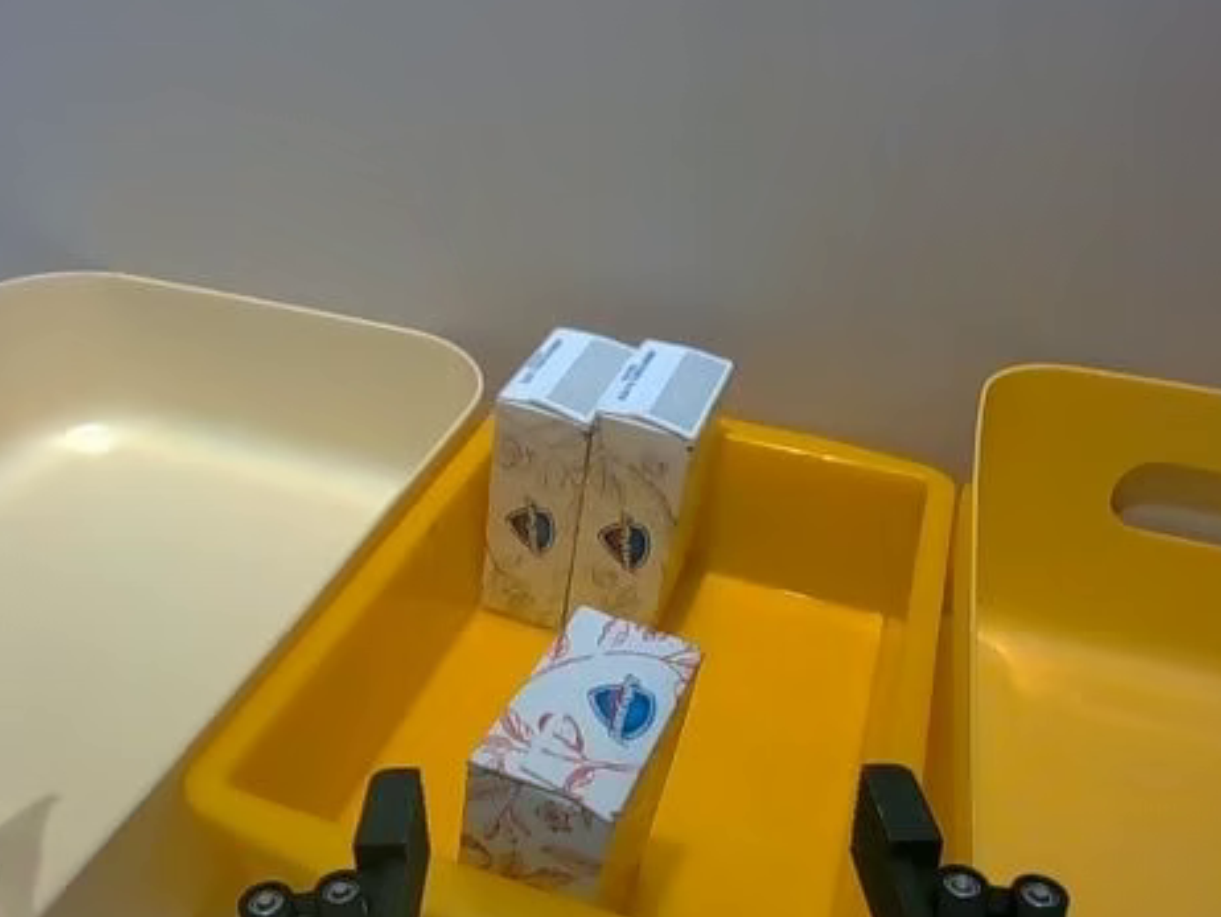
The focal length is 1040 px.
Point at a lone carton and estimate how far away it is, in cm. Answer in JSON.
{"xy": [582, 754], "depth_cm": 23.0}
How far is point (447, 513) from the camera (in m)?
0.363
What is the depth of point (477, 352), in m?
0.444
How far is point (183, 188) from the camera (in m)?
0.443
